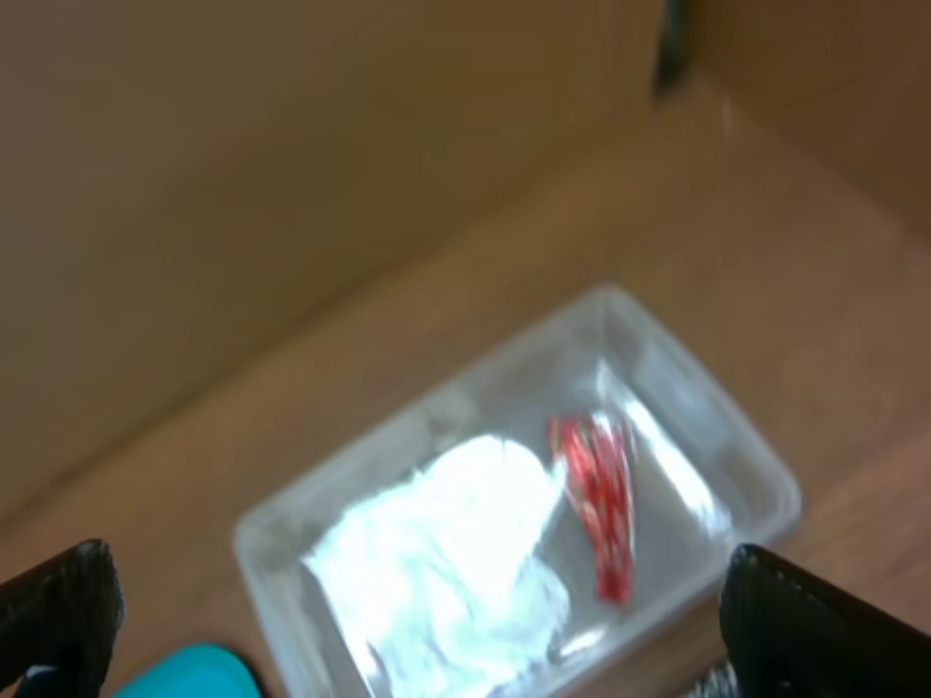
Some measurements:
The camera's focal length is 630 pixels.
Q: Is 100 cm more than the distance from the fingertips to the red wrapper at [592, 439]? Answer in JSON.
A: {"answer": true}
